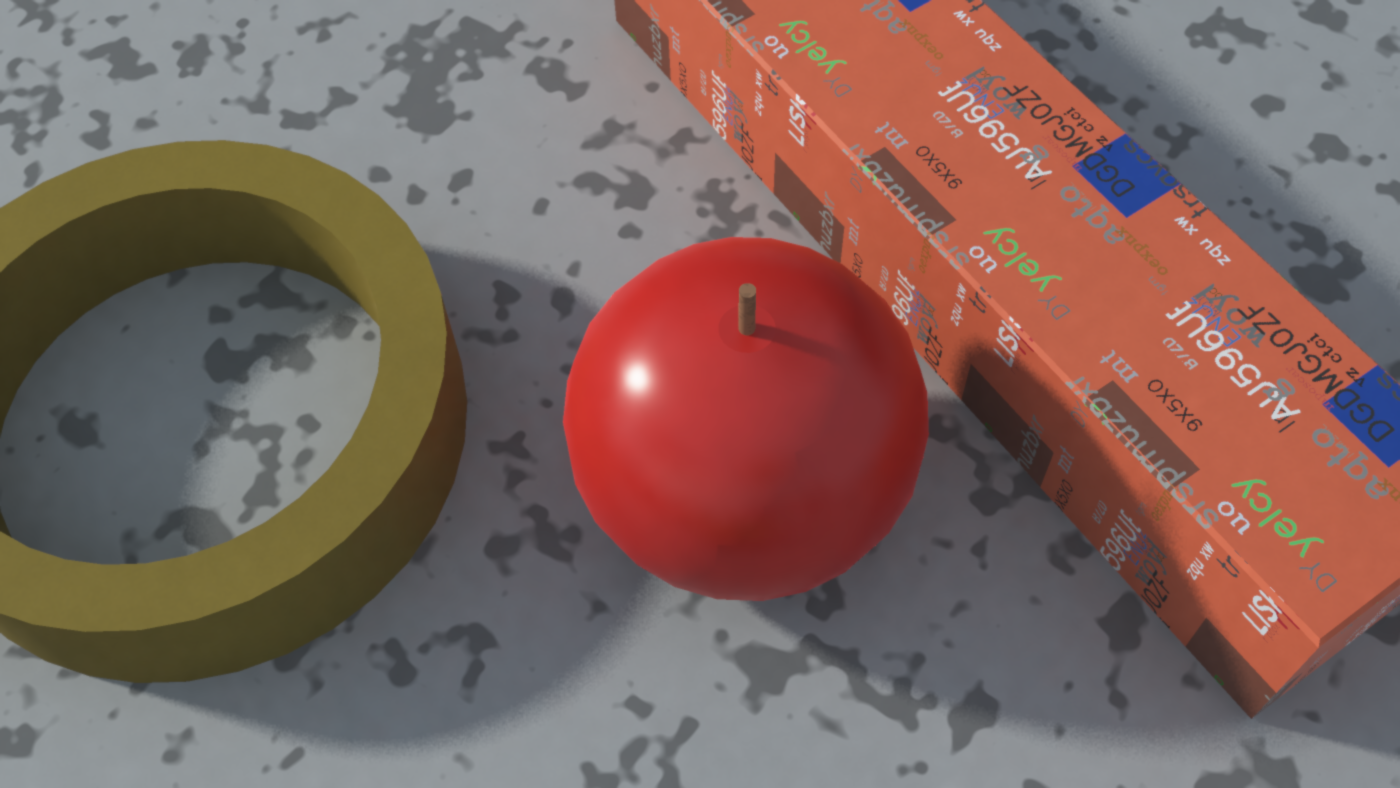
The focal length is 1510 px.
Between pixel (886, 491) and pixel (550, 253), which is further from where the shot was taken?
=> pixel (550, 253)
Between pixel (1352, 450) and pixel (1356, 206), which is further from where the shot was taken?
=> pixel (1356, 206)
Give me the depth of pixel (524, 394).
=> ~28.5 cm
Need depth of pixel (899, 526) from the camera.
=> ~27.0 cm
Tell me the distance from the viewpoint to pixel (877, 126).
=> ~27.2 cm
